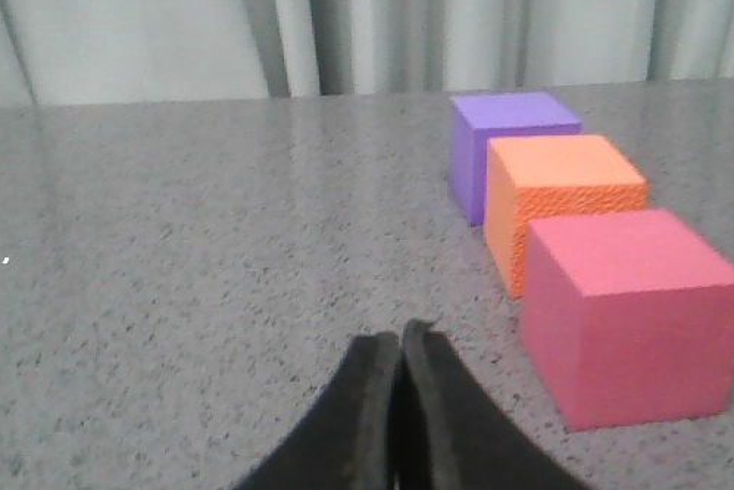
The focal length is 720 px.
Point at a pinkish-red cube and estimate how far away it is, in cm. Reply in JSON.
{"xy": [633, 315], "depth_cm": 24.5}
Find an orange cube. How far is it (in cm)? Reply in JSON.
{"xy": [540, 175], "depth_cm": 33.0}
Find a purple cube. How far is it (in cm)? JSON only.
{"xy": [481, 116], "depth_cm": 40.6}
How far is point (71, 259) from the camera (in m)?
0.383
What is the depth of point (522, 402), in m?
0.277
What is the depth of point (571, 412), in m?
0.262
